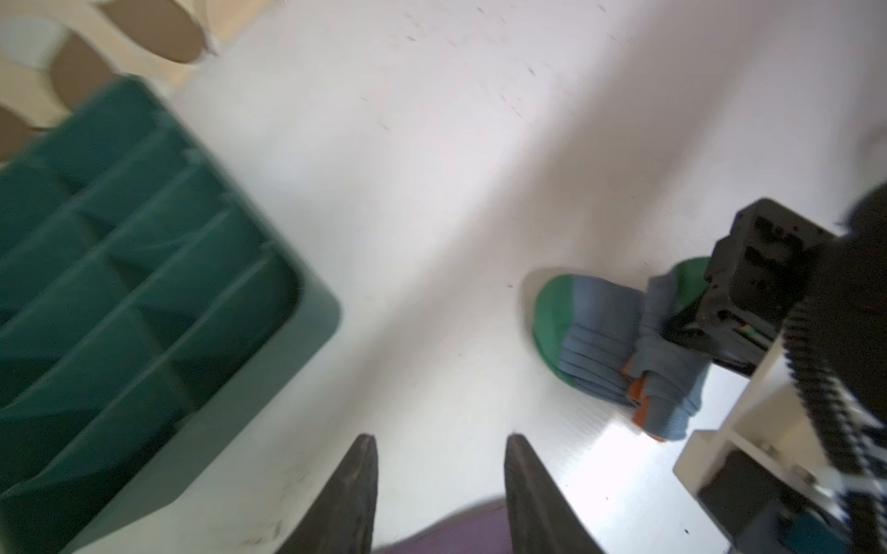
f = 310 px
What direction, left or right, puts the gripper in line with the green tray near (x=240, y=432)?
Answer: left
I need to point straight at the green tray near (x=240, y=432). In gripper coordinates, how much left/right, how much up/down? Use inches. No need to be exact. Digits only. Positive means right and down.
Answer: [-7, 6]
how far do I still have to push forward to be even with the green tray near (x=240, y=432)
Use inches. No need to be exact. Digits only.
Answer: 5
